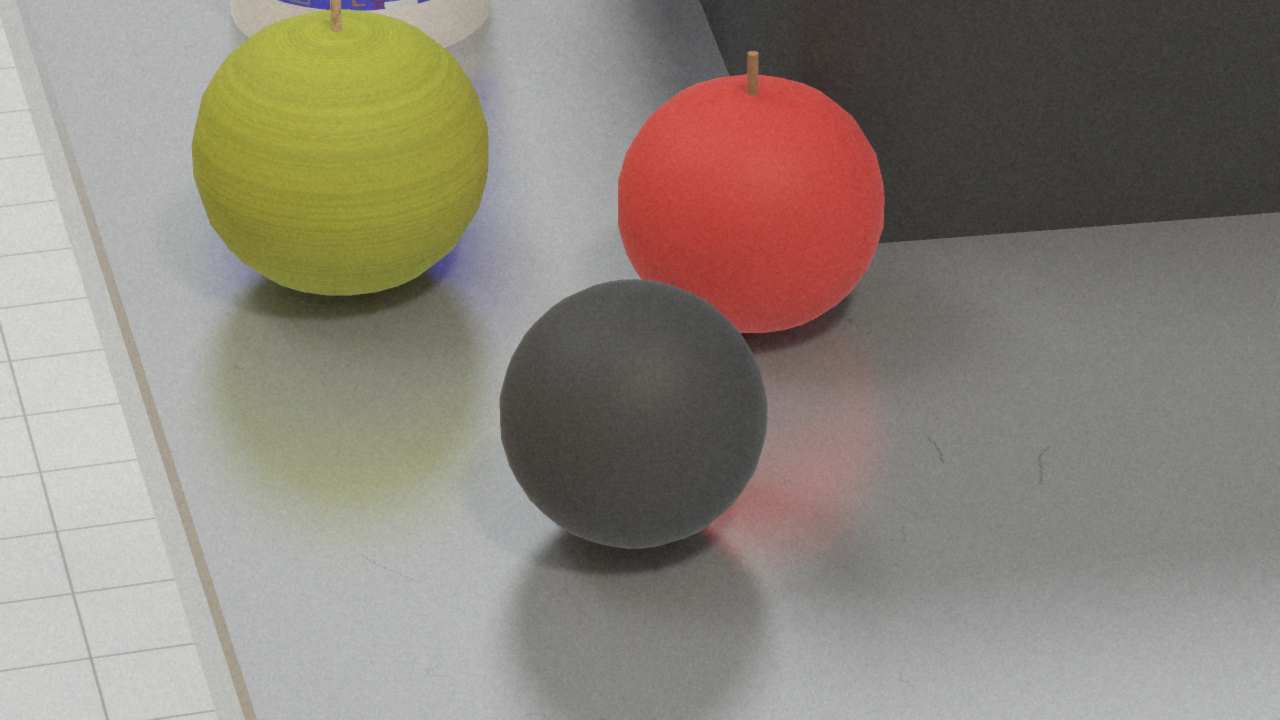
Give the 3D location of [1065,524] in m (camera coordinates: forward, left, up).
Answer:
(0.947, -0.091, -0.035)

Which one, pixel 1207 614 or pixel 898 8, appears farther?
pixel 898 8

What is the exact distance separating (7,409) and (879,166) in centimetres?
129.7

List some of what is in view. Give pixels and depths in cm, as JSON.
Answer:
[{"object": "ball", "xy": [633, 413], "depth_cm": 90.3}]

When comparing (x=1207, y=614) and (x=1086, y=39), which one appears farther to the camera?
(x=1086, y=39)

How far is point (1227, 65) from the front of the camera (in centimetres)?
104.5

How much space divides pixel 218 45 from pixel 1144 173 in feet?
0.819

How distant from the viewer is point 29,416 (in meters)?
2.275

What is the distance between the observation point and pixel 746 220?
981mm

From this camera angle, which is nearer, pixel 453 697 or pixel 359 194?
pixel 453 697

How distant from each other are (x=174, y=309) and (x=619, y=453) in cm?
16.3

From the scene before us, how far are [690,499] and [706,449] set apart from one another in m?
0.012

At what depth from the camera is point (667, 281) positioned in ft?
3.269

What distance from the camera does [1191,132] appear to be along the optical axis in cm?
105.3

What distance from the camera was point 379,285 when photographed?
39.99 inches

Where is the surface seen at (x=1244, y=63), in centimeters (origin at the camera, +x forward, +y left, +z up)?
(104.5, -14.3, 7.0)

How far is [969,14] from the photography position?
1.027m

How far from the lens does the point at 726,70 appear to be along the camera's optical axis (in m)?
1.133
